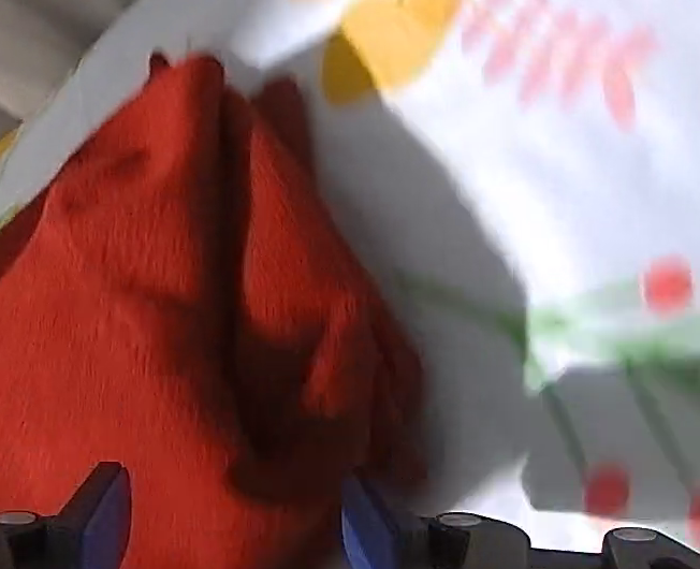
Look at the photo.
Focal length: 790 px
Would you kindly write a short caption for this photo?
Rumpled red fabric on a patterned cloth

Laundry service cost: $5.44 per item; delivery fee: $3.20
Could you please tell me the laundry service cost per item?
The laundry service costs $5.44 per item.

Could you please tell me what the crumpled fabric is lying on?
A white, plant-patterned cloth surface

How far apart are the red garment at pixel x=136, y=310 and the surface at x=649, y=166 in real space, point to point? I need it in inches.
5.5

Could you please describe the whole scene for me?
A piece of red fabric lies bunched and folded on a white surface printed with yellow, pink, green and red plant-like designs. Dark gripper parts are visible along the bottom edge, and a shadow falls across the surface to the right of the fabric.

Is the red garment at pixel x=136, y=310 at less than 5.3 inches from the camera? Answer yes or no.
No

